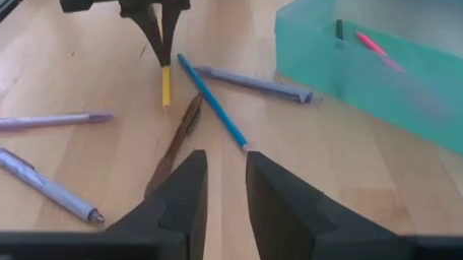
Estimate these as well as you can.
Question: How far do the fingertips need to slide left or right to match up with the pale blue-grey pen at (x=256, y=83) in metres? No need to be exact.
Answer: 0.05 right

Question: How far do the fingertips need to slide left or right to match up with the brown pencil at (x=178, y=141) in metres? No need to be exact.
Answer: 0.03 left

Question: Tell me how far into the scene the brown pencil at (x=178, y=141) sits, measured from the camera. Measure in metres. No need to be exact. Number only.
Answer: 0.30

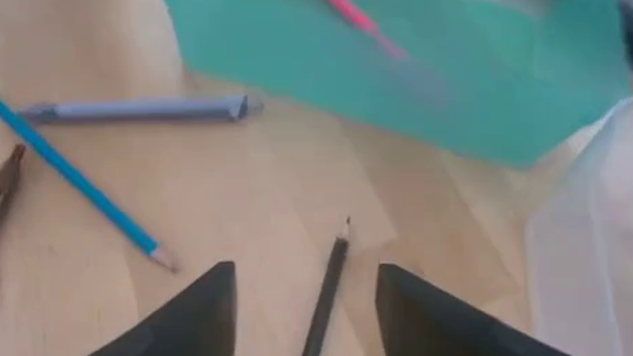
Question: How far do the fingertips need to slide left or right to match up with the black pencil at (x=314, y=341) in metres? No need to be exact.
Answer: 0.01 right

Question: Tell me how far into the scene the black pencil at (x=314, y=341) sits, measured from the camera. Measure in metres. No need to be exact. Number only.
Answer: 0.21

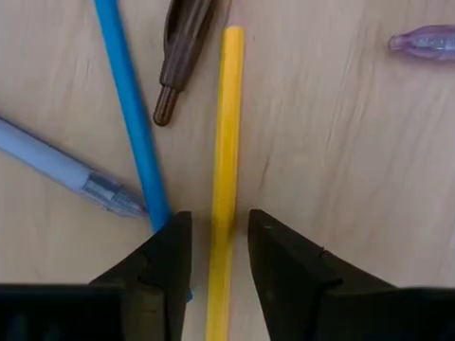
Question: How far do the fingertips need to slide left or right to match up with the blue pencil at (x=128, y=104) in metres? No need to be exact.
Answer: 0.03 left

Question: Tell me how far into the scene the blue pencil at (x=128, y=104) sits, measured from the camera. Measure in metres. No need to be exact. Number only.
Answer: 0.10

